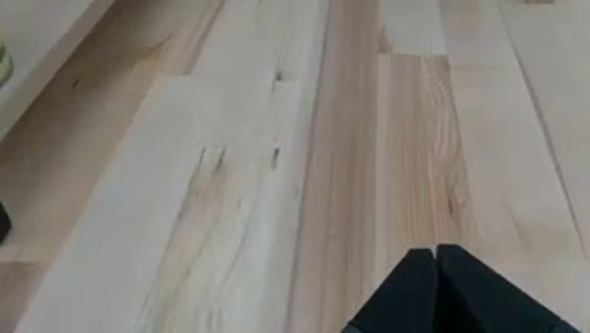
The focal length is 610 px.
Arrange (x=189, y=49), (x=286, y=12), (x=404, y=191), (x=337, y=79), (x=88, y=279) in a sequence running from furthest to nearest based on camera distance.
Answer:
(x=286, y=12)
(x=189, y=49)
(x=337, y=79)
(x=404, y=191)
(x=88, y=279)

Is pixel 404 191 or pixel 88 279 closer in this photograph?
pixel 88 279

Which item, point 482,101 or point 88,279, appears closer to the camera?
point 88,279

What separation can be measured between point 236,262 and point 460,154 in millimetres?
123

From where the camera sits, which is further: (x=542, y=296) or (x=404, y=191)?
(x=404, y=191)

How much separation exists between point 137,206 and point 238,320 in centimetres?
8.3

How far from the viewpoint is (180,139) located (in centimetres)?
32.3

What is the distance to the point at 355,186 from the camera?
28.4cm

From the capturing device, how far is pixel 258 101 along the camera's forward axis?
1.132 feet

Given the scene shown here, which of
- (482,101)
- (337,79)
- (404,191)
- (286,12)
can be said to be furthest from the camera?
(286,12)

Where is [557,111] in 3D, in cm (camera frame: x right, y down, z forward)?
(14.5, -3.1, 31.9)

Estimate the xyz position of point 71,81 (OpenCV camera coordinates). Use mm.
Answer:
(-129, -50, 376)

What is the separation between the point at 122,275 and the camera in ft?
0.827

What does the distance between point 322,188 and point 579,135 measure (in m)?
0.139

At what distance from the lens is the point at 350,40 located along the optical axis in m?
0.398

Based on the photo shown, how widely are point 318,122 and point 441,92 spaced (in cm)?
7.5

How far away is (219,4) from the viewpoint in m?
0.449

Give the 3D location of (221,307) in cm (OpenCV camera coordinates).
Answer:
(-2.7, 5.3, 23.5)

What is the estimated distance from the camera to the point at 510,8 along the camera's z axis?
42.1 centimetres

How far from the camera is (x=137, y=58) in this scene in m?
0.392

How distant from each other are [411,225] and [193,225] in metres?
0.095

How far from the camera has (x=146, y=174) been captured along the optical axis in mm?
302

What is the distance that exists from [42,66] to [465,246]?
0.702 feet
